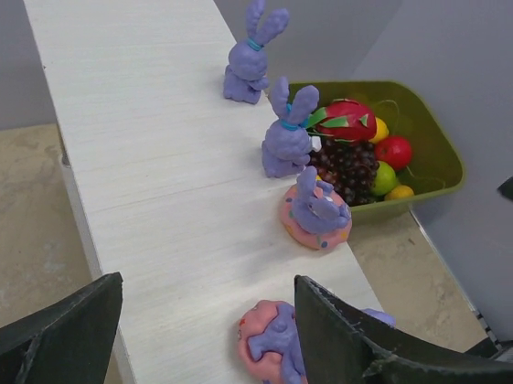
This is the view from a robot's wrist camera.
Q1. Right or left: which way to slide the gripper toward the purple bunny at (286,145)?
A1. Right, no doubt.

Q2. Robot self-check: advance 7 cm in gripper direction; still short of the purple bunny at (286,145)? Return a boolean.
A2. true

